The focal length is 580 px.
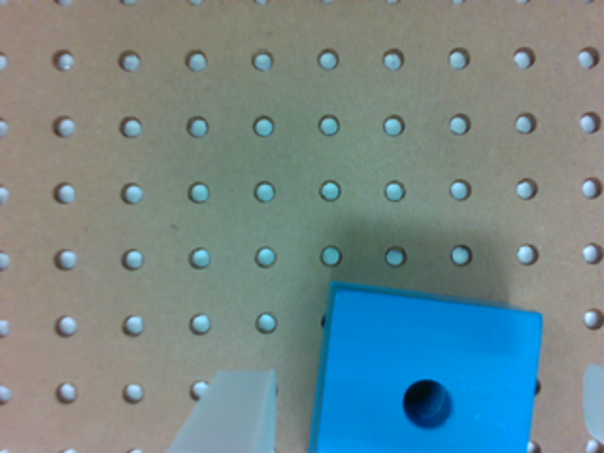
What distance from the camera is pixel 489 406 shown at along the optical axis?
194 millimetres

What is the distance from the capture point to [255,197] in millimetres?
223

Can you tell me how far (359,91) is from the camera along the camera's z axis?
0.734 ft

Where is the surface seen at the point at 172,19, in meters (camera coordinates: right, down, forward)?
(-0.050, -0.078, 0.223)

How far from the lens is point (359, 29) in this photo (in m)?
0.224

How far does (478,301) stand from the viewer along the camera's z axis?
0.223 metres

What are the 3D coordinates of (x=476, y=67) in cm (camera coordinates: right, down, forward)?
(6.7, -6.1, 22.5)

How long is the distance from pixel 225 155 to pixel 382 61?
71 millimetres

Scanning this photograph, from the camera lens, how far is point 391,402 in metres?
0.194

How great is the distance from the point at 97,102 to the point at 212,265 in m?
0.076

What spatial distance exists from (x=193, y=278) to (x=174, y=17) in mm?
100

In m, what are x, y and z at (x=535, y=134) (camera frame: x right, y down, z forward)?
(0.089, -0.035, 0.225)

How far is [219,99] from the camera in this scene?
8.77 inches

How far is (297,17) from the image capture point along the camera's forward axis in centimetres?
22.4

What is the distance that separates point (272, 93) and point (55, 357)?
130 millimetres

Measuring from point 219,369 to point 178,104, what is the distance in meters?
0.102

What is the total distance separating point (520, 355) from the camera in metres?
0.194
